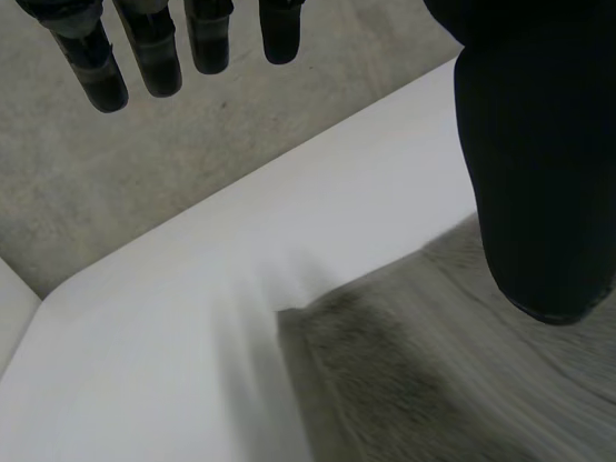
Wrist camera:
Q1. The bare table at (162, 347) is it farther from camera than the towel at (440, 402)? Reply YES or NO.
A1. YES

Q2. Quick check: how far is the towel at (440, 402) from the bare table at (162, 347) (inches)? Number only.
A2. 8.9

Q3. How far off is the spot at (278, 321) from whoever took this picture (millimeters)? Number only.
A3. 301

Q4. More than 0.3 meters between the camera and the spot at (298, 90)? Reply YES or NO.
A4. YES

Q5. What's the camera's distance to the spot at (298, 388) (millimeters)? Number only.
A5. 241

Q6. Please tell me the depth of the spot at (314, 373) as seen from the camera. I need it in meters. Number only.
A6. 0.245

